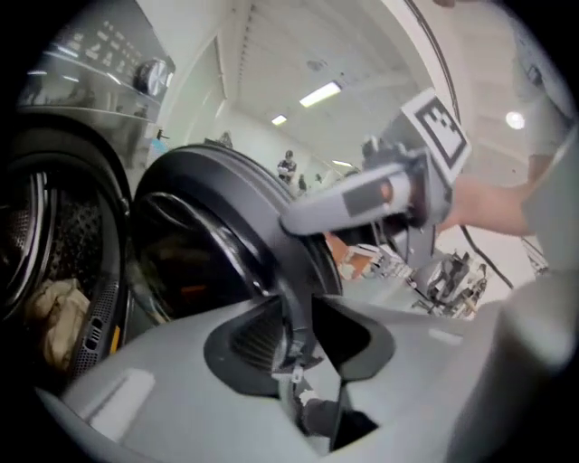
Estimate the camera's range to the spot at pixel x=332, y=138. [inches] 143.7 inches
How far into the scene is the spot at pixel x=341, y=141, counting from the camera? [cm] 353.6 centimeters
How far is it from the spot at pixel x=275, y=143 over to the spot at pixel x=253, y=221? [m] 5.785 meters
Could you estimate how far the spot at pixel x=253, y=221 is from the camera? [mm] 119 millimeters
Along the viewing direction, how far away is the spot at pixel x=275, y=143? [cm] 475.3 centimeters
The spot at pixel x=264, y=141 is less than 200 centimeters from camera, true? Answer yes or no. no
